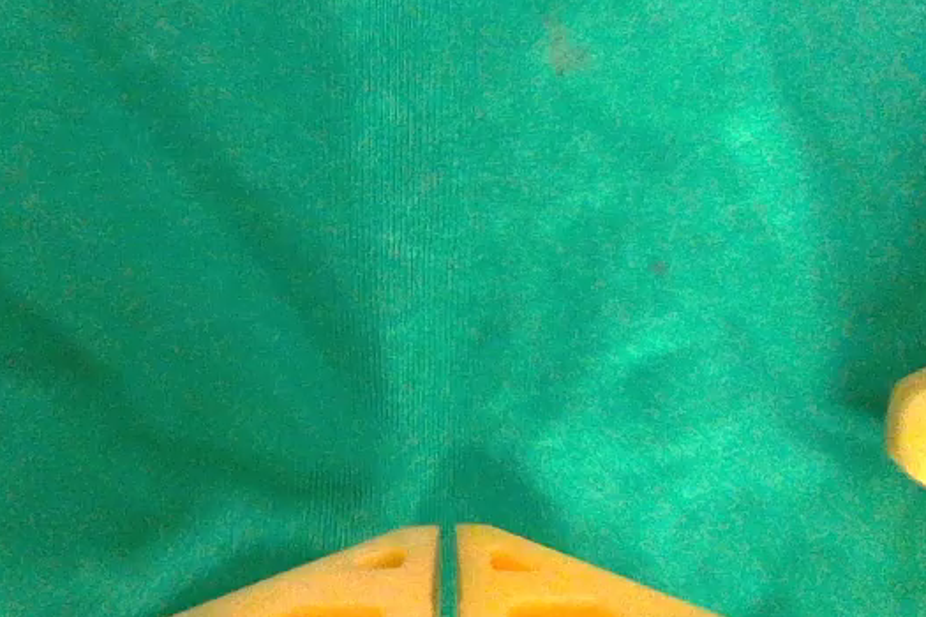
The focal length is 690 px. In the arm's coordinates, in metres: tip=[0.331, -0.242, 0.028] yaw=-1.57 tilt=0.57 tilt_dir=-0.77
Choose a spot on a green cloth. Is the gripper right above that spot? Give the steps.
Green cloth: at (313, 215)
Where the gripper would land: (429, 548)
Gap right in the picture ≈ -0.016 m
Gap up in the picture ≈ 0.046 m
Picture right, in the arm's axes = (cos(yaw), sin(yaw)) = (cos(-1.57), sin(-1.57)) = (0.001, -1.000)
Picture up, in the arm's axes = (-sin(yaw), cos(yaw)) = (1.000, 0.001)
Move = gap right × picture right + gap up × picture up = -0.016 × (0.001, -1.000) + 0.046 × (1.000, 0.001) = (0.046, 0.016) m
Goal = tip + move = (0.331, -0.242) + (0.046, 0.016) = (0.377, -0.226) m
Length of the move = √(0.046² + 0.016²) = 0.049 m
Lined up (within 0.02 m)? 0.049 ≥ 0.02, so no
